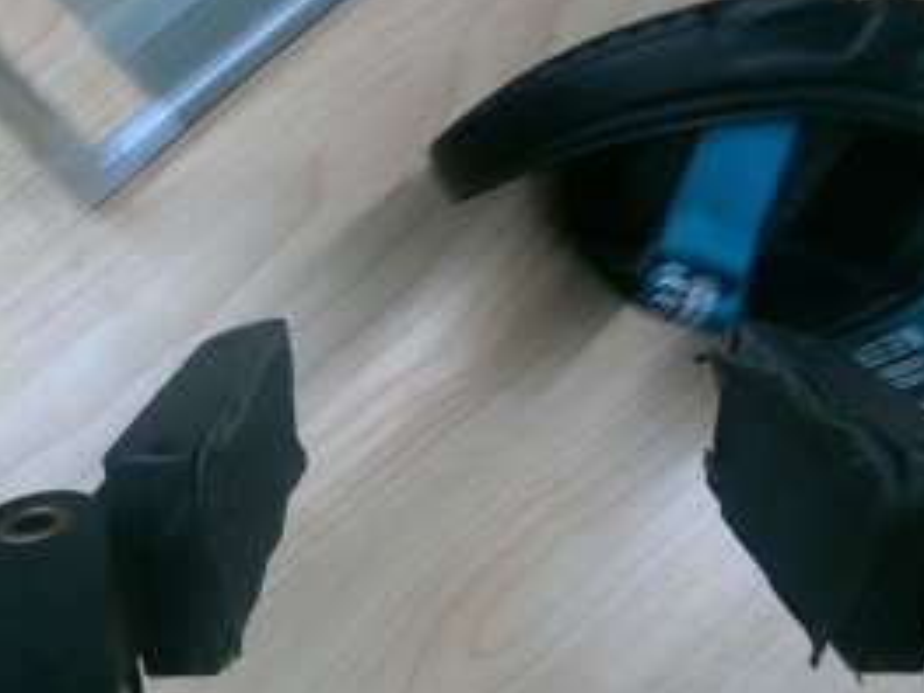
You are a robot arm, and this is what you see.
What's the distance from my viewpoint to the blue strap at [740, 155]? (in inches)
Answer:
5.4 in
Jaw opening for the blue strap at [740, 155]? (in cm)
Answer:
1.6 cm
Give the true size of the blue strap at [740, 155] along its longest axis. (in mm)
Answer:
38 mm
